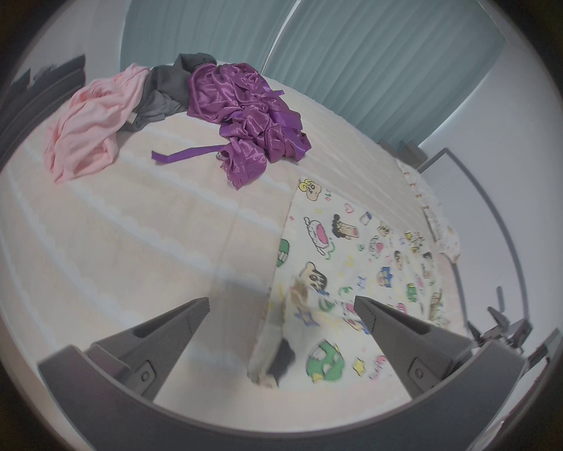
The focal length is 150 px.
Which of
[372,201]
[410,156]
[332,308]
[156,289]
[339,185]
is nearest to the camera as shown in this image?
[156,289]

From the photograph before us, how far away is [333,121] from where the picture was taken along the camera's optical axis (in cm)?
69.2

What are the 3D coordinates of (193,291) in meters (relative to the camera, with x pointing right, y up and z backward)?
(-0.078, -0.059, -0.120)

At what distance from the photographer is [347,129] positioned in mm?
733

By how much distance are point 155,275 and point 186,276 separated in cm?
2.9

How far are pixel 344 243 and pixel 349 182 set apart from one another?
0.199 m

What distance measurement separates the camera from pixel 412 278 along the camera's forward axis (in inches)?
11.31

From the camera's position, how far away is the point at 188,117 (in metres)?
0.233

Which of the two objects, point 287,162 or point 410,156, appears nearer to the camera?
point 287,162

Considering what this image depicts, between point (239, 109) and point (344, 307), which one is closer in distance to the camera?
point (344, 307)

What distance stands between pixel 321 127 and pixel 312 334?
62.3 centimetres

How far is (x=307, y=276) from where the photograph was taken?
0.172m

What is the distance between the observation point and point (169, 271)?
0.385 feet

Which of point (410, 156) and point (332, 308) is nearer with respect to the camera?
point (332, 308)

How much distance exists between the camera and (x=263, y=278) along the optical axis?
0.155 meters

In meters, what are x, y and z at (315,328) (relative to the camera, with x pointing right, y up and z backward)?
(0.032, -0.094, -0.122)

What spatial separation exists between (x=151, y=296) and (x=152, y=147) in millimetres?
204

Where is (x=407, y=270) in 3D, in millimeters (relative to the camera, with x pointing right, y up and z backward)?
(303, -107, -289)

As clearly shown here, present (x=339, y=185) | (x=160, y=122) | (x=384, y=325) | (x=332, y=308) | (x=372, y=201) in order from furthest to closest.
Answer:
(x=372, y=201) → (x=339, y=185) → (x=160, y=122) → (x=332, y=308) → (x=384, y=325)

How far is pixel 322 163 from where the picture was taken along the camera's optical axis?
0.341 m

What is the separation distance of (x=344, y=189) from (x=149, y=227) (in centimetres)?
34.7

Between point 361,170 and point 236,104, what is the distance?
41.2 cm

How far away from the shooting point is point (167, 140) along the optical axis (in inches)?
7.28
